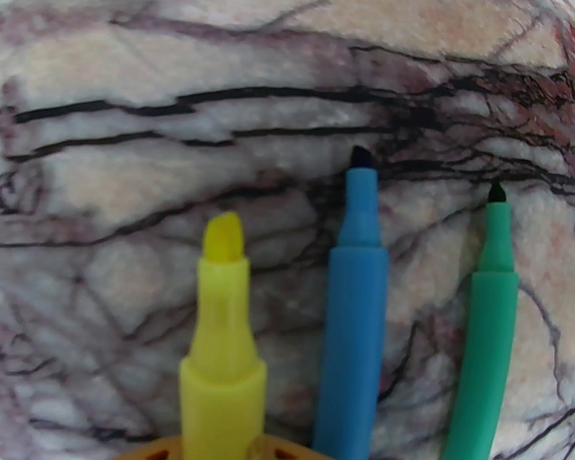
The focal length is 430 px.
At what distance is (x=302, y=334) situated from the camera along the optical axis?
0.11 m

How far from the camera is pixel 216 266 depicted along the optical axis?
70 millimetres

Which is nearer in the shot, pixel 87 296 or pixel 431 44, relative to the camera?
pixel 87 296

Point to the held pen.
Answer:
[221, 312]

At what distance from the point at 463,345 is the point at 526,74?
97mm

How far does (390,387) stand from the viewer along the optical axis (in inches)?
4.31

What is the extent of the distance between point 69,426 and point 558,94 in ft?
0.65

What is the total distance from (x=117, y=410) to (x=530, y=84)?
0.17 m

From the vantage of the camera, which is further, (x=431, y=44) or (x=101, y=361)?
(x=431, y=44)

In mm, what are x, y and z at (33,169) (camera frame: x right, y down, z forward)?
(-69, -16, 100)

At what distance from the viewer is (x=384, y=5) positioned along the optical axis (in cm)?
12.1

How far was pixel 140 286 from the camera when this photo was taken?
102 millimetres

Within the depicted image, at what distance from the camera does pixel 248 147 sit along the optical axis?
109mm

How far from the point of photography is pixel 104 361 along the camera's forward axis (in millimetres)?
98

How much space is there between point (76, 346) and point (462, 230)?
0.366 feet

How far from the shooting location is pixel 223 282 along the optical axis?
0.230 feet

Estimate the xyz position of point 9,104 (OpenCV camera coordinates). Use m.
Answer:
(-0.080, -0.037, 0.100)
